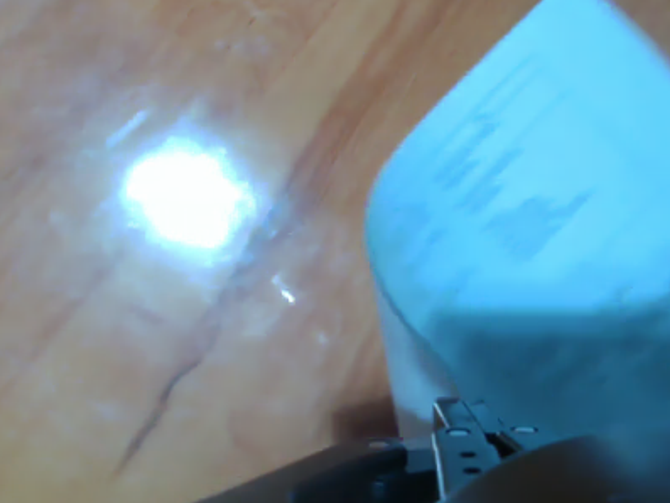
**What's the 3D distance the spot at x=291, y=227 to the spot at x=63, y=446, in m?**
0.138m.

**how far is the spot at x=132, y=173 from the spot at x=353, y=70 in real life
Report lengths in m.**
0.110m.

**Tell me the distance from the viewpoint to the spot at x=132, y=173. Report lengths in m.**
0.341m.

